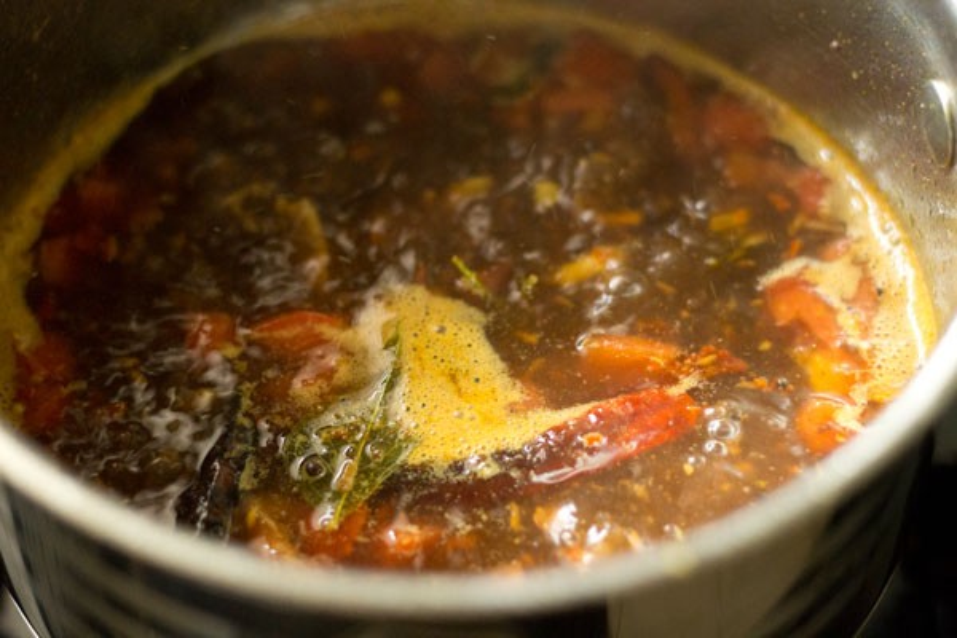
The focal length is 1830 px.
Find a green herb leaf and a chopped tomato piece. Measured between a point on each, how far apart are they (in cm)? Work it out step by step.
Green herb leaf: pixel (348, 448), depth ≈ 34.8 cm
Chopped tomato piece: pixel (627, 354), depth ≈ 36.4 cm
Offset in the image plane ≈ 5.7 cm
Depth offset = 36.4 - 34.8 = 1.6 cm
Total distance = √(offset in the image plane² + depth offset²) = √(5.7² + 1.6²) = 5.9 cm
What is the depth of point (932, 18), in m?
0.35
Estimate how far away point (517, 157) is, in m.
0.41
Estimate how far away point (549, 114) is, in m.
0.42
